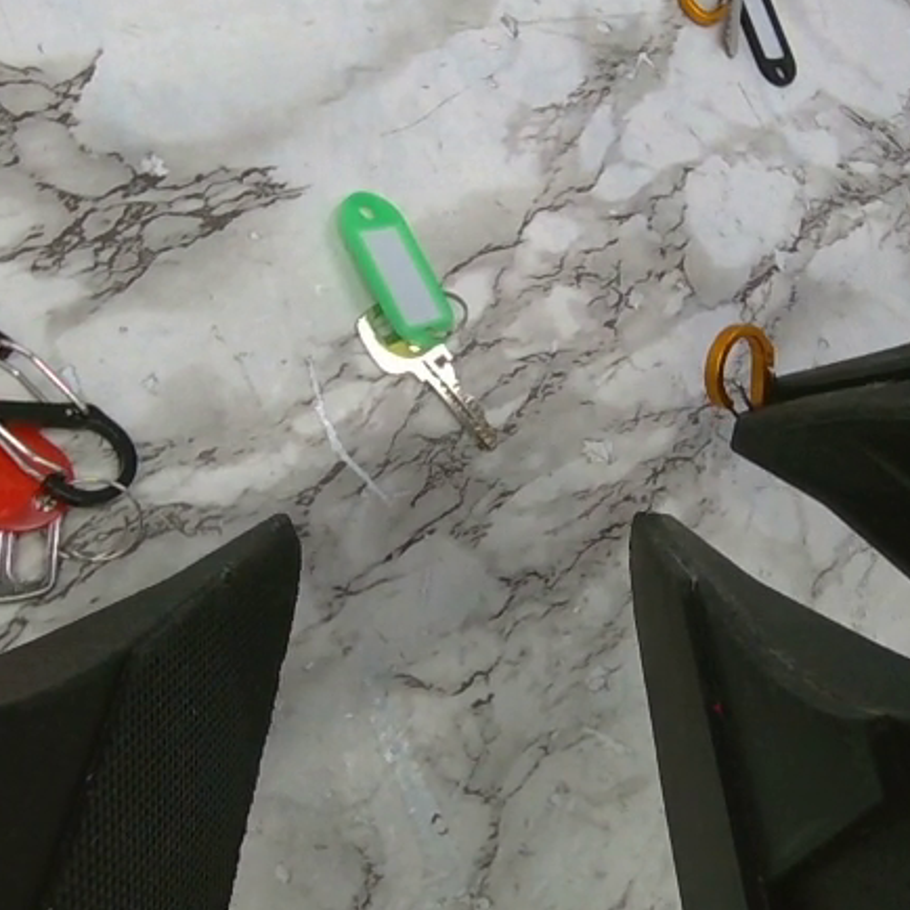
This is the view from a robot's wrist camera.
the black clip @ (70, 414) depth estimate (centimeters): 18.1
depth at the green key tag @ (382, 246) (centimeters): 22.8
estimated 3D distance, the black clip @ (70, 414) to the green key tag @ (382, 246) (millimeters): 91
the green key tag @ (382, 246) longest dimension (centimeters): 4.8
